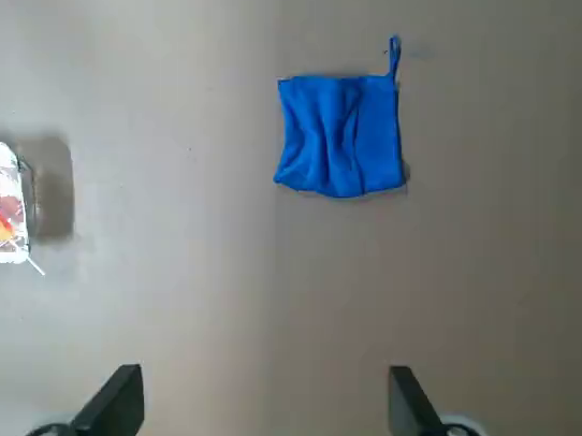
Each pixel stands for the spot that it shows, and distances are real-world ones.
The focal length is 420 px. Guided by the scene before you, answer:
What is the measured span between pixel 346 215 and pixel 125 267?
12.57 inches

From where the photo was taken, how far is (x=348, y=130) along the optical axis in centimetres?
52.3

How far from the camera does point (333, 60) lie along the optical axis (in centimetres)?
52.0

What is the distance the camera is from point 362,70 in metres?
0.520

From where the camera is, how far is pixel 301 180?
1.758ft

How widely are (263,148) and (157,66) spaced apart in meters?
0.171

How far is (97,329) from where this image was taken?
60.8 cm

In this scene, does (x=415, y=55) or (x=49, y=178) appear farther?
(x=49, y=178)

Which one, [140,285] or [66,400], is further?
[66,400]

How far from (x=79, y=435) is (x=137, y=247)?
502mm

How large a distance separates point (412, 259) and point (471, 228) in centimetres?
8.7

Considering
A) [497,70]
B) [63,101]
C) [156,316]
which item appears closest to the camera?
[497,70]

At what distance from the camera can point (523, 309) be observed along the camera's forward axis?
0.568m

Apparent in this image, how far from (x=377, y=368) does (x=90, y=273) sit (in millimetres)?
434

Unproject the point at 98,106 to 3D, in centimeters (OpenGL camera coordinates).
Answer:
(-25.3, 14.6, -54.6)

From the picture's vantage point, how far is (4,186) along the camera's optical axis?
550 millimetres

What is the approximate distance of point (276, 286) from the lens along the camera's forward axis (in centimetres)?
58.0

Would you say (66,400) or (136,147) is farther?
(66,400)

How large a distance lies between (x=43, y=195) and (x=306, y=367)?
44.4 cm

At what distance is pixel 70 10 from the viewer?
525 millimetres

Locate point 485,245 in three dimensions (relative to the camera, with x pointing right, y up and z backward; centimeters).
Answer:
(26.1, -3.7, -55.4)

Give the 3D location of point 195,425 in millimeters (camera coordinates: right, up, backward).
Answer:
(-146, -319, -630)

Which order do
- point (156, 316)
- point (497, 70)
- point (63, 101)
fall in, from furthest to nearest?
point (156, 316), point (63, 101), point (497, 70)
